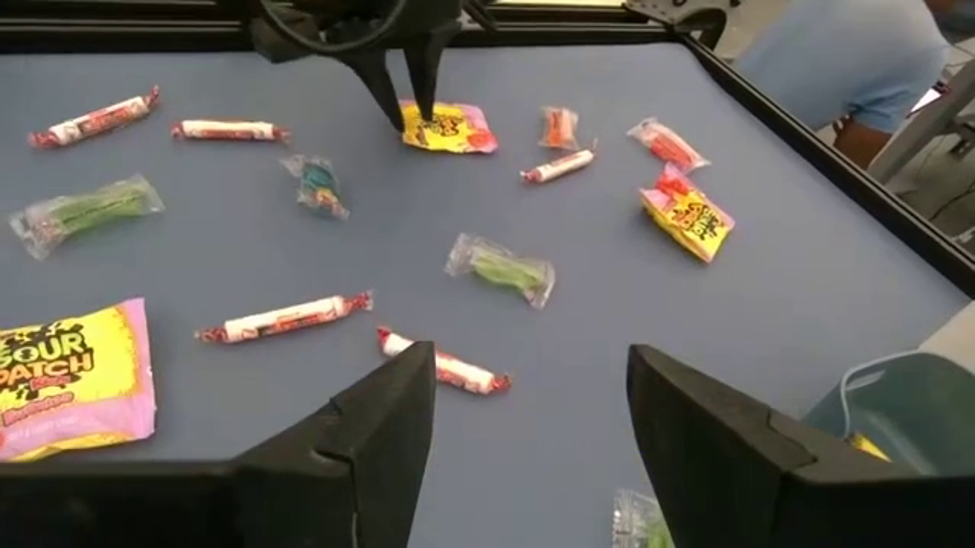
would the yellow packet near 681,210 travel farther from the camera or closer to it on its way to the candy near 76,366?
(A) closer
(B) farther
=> (A)
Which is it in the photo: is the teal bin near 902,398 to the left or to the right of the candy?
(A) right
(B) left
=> (A)
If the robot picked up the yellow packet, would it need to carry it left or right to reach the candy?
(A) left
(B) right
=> (A)
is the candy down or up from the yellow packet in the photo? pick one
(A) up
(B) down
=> (B)
